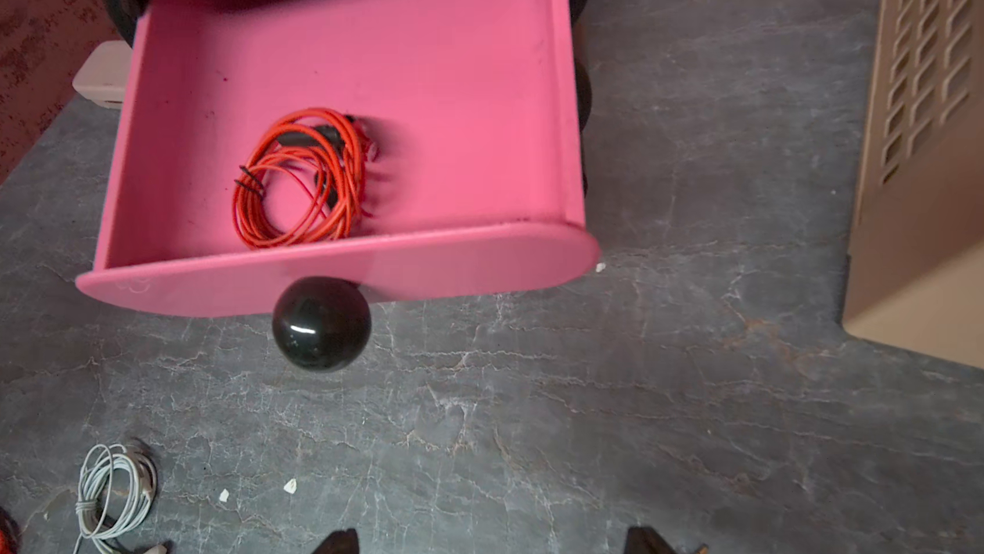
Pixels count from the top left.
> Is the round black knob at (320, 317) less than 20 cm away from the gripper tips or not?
yes
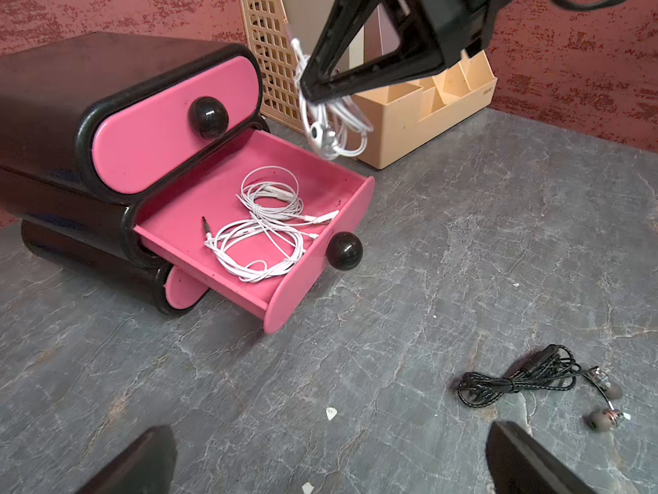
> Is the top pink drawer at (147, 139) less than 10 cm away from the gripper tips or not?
no
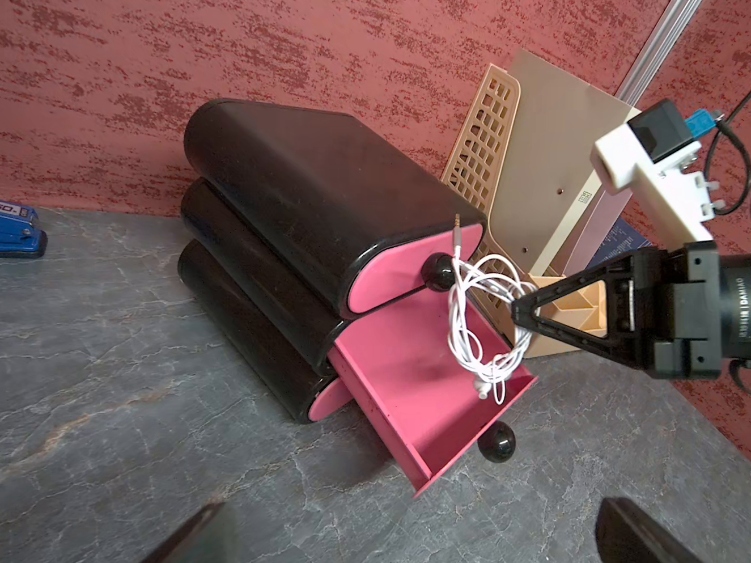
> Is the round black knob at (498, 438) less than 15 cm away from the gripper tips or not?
no
